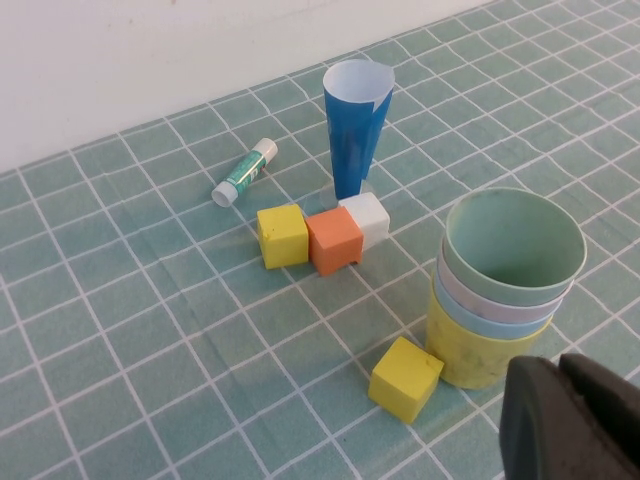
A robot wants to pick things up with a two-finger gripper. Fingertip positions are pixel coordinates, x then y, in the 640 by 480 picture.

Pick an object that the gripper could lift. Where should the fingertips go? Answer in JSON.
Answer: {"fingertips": [[230, 168], [268, 182]]}

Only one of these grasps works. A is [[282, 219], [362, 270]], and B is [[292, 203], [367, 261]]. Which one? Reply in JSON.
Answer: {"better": "A", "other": "blocked"}

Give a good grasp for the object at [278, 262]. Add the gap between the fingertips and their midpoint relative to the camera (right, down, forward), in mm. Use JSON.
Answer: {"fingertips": [[255, 228], [347, 275]], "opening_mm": 90, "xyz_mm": [-18, 4, 494]}

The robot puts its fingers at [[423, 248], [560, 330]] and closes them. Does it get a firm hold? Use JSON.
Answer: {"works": true}

